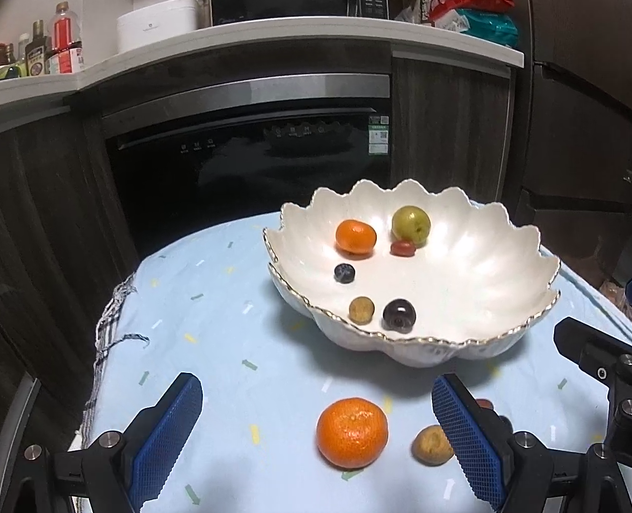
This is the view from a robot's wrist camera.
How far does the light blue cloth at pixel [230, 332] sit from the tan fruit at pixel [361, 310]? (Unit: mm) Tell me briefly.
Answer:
About 119 millimetres apart.
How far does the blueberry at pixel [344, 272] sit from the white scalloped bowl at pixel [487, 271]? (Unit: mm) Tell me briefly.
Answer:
About 163 millimetres apart.
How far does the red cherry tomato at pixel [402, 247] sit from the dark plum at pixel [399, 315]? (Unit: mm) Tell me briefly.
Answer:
About 123 millimetres apart.
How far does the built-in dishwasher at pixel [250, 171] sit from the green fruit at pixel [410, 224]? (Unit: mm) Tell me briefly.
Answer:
About 373 millimetres apart.
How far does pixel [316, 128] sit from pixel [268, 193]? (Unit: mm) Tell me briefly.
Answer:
About 166 millimetres apart.
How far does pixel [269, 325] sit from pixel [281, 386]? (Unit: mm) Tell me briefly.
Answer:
About 71 millimetres apart.
